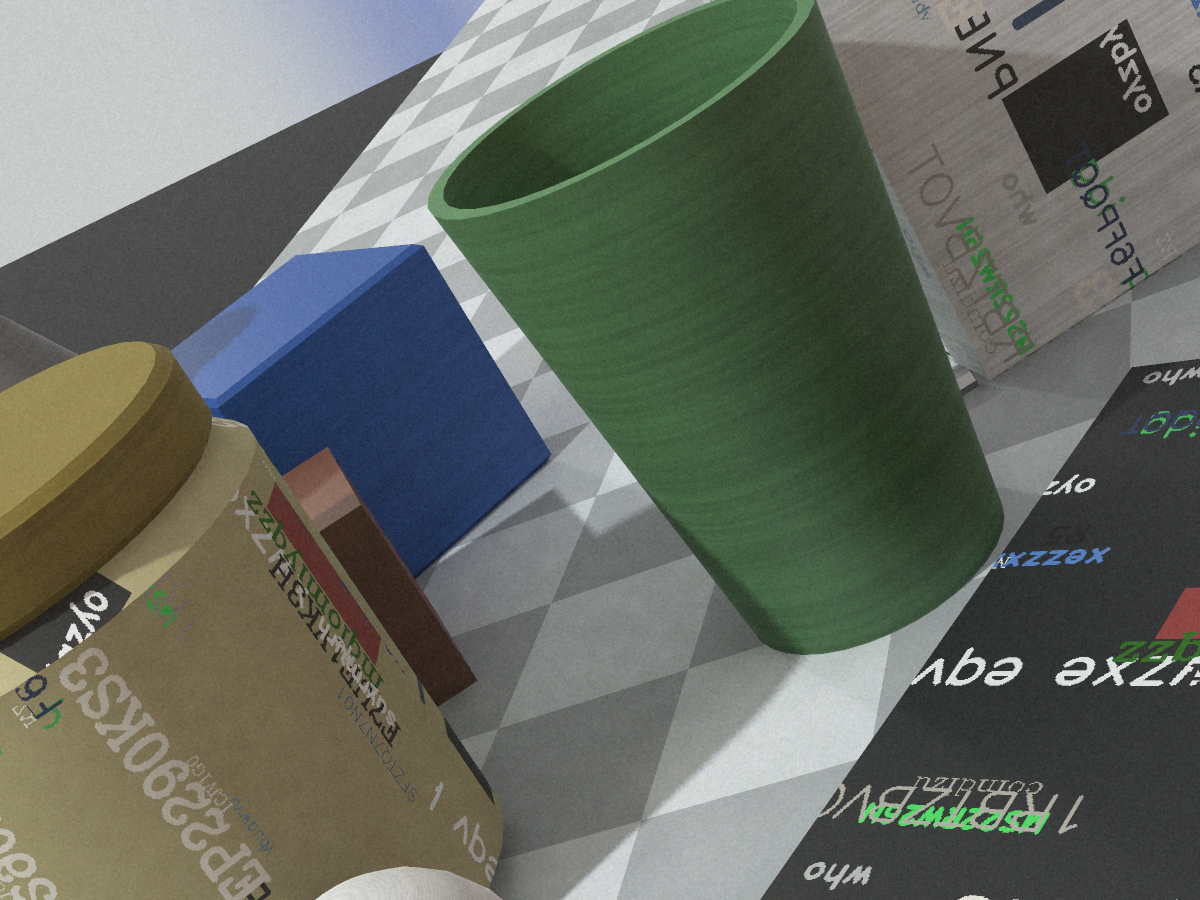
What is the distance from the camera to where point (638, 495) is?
0.46 metres

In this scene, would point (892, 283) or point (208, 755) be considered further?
point (892, 283)

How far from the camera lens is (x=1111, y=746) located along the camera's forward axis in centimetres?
28.2

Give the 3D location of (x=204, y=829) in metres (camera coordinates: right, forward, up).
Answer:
(-0.058, 0.304, -0.056)

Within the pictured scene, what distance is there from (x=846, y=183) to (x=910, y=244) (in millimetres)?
84

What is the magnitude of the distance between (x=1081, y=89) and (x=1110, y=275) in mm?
38

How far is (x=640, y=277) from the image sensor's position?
1.044 ft

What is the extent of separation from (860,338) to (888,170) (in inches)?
2.93

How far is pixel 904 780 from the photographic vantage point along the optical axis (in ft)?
0.98

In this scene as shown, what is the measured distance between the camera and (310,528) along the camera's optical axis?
0.33m

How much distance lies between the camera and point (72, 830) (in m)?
0.30

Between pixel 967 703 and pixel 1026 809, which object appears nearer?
pixel 1026 809

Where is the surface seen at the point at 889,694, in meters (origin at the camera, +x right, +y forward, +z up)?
(0.047, 0.338, -0.040)

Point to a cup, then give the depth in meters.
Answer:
(739, 317), 0.322 meters

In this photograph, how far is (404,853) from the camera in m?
0.32

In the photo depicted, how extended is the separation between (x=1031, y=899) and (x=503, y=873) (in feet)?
0.37

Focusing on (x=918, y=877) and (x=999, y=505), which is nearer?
(x=918, y=877)

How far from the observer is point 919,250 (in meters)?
0.41
